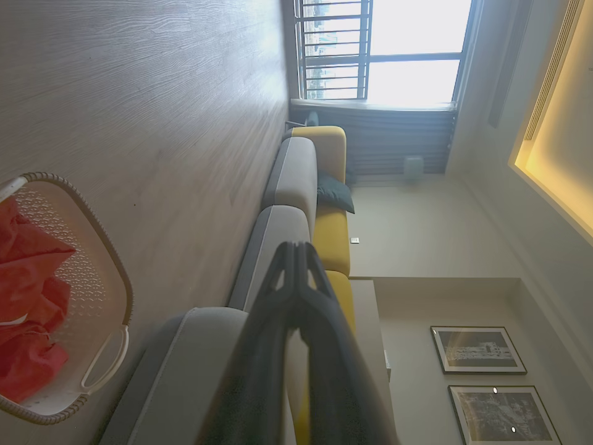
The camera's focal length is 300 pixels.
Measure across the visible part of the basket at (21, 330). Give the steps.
True size ≈ 27.7 cm
Endpoints: (21, 175), (21, 418)
Size in the image = 418 - 175 = 243 px
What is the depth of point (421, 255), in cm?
271.4
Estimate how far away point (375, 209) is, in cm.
331.0
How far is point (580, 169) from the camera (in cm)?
252.2
